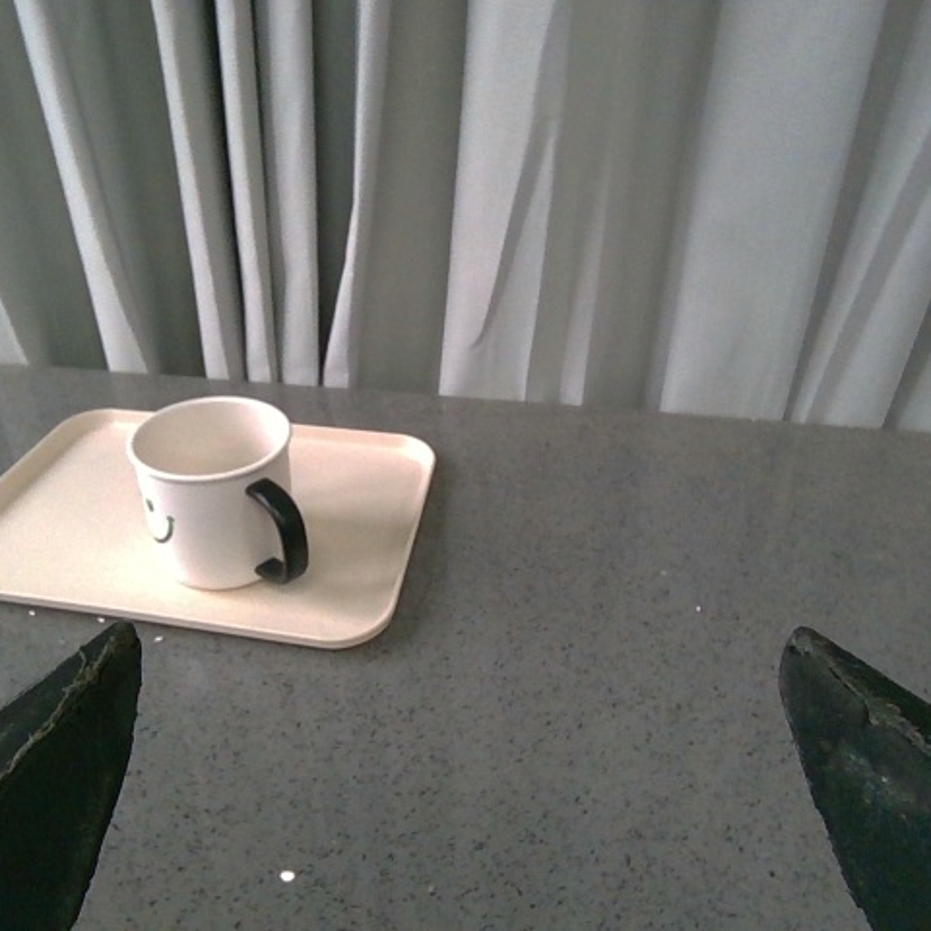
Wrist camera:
(1) To tow the handle closer to the centre of the photo, which side of it should the rope be tied to, right or left?
Solution: Right.
(2) If the hand sits mid-frame, which side of it, left or right, has more room to spare because of the mug?
Solution: Right.
(3) To slip past the mug without contact, should the gripper travel along the left or right part of the frame?
Solution: Right.
(4) If I flick the handle sideways toward whichever left-or-right border of the image is closest, does it go left or right?
Solution: Left.
